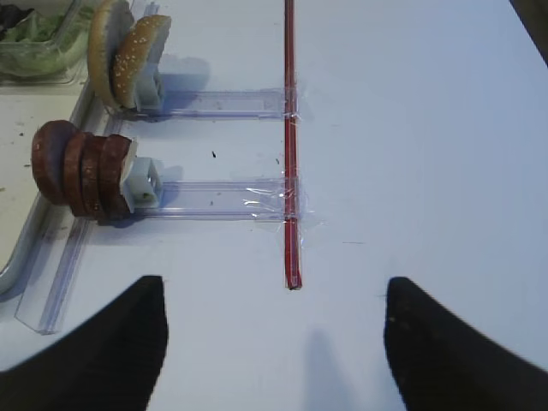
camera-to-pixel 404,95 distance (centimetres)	42
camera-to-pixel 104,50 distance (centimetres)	34
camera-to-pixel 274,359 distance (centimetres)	27
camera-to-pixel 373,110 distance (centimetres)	41
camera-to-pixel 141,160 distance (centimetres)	32
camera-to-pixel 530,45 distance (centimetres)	46
